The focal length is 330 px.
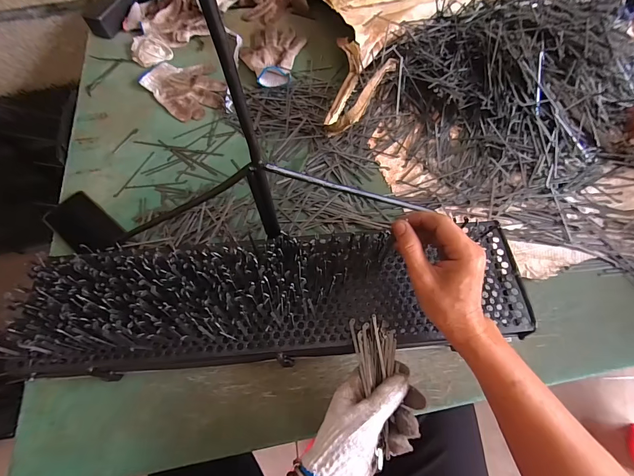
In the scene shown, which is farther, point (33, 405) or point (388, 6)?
point (388, 6)

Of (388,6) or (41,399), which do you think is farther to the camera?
(388,6)

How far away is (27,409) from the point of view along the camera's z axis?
16.71 inches

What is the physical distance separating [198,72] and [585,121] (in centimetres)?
75.3

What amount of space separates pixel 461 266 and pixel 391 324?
14.5 centimetres

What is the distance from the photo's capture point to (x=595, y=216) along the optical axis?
525 millimetres

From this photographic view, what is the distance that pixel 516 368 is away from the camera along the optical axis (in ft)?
0.94

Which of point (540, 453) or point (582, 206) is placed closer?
point (540, 453)

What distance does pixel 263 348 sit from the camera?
0.38m

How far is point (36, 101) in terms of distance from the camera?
104.3 cm

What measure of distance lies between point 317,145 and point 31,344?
48.9cm

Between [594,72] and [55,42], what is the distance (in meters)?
1.32

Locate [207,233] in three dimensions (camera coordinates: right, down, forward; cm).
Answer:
(-17.8, -0.8, 53.5)

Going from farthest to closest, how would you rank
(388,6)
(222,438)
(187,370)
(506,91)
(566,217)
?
(388,6) > (506,91) > (566,217) > (187,370) > (222,438)

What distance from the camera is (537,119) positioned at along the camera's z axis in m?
0.58

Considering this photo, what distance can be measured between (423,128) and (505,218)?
221mm

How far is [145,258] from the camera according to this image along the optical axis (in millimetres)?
381

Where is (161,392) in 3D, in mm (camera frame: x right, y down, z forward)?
(-204, 203, 430)

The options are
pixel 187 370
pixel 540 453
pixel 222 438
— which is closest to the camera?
pixel 540 453

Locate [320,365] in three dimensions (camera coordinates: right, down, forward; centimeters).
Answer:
(0.4, 17.1, 43.9)

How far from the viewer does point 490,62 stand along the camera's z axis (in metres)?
0.62

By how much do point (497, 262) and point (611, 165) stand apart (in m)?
0.35

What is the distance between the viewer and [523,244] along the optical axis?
1.674 ft
